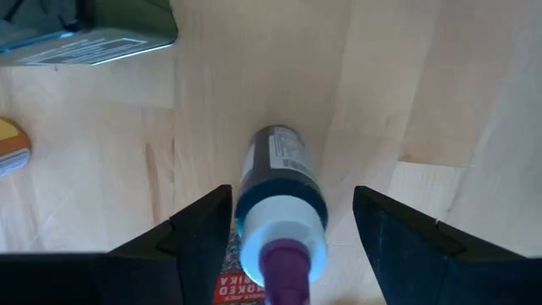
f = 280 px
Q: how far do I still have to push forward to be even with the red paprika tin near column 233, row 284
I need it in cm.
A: roughly 1.7 centimetres
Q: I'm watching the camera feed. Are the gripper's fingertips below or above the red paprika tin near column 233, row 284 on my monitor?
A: above
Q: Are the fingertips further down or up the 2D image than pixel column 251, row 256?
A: up
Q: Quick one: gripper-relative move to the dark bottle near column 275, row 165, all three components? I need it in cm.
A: left 0.9 centimetres; up 1.3 centimetres; forward 0.1 centimetres
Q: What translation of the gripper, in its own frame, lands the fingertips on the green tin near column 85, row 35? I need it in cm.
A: left 6.7 centimetres; up 6.0 centimetres; back 0.4 centimetres
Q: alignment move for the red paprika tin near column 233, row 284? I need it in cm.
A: left 3.0 centimetres; down 6.2 centimetres
